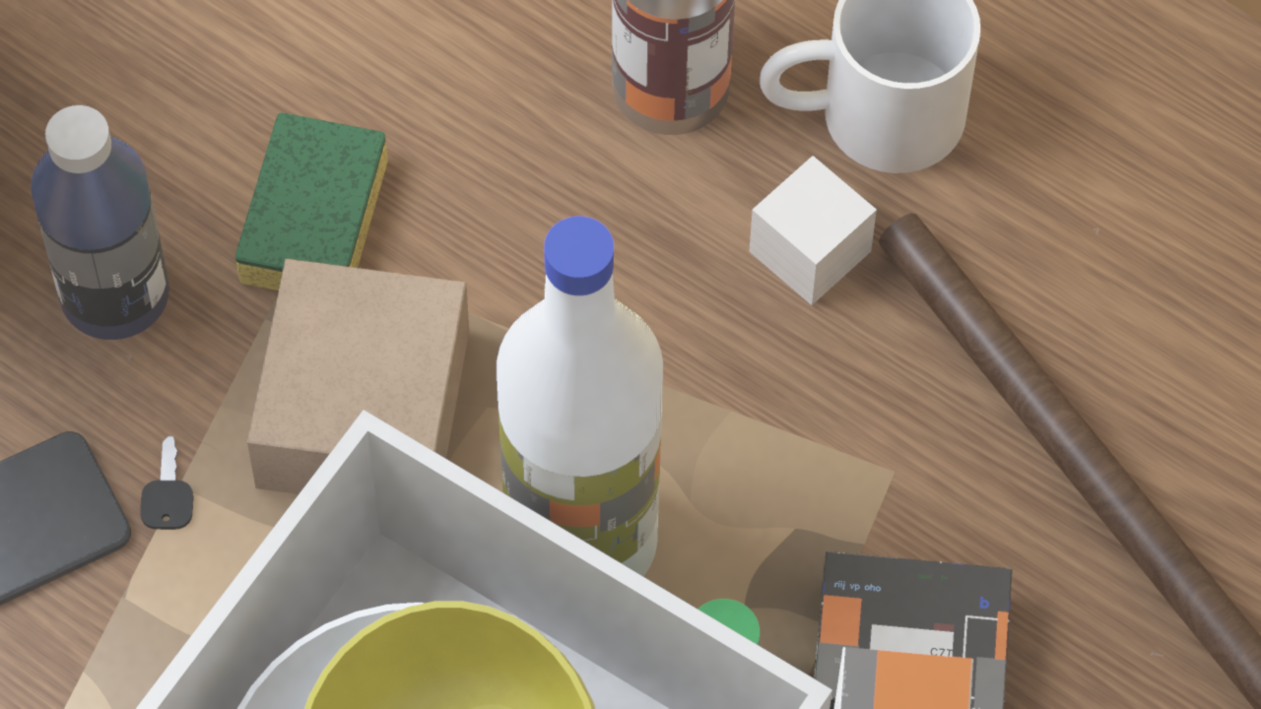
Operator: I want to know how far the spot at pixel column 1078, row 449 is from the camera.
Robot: 194 cm
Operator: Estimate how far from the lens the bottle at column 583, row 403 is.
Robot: 174 cm
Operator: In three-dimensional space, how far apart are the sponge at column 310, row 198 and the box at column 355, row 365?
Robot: 12 cm
